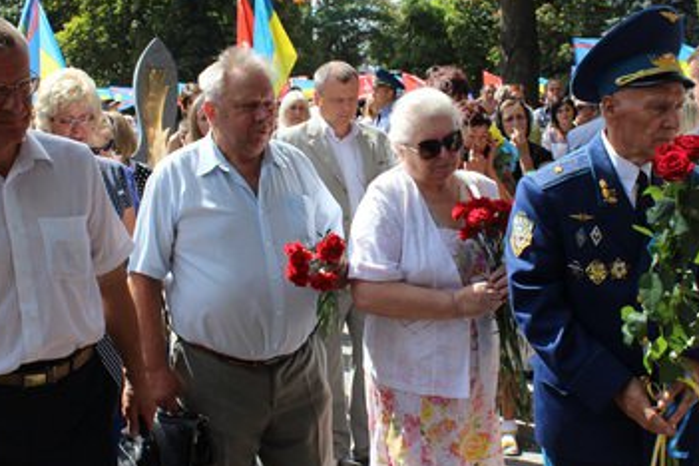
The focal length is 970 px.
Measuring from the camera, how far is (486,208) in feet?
11.6

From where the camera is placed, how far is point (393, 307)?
361 cm

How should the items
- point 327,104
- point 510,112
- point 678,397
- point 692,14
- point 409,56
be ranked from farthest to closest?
point 409,56, point 692,14, point 510,112, point 327,104, point 678,397

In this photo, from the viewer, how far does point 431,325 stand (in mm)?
3699

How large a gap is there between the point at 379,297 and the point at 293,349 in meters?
0.37

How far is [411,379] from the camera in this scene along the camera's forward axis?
3.71 meters

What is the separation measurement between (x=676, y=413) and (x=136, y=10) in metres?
34.9

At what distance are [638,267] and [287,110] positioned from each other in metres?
4.07

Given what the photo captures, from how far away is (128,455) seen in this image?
3.35 m

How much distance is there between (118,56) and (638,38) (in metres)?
35.0

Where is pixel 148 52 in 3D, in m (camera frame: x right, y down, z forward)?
(-1.31, -1.17, 6.26)

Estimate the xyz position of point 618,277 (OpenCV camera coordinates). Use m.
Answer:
(0.82, 0.14, 2.97)

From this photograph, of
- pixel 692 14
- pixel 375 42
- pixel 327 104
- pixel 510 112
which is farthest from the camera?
pixel 375 42

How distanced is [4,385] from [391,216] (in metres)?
1.51

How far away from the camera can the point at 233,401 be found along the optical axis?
3.54m

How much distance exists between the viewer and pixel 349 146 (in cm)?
564

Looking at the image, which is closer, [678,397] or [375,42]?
[678,397]

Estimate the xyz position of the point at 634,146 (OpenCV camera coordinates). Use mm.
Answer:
(886, -270, 2996)

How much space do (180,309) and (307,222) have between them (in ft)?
1.92

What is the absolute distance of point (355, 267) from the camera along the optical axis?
3684 millimetres

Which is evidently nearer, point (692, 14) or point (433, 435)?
point (433, 435)

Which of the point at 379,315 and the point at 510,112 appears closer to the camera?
the point at 379,315

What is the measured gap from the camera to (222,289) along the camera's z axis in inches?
136
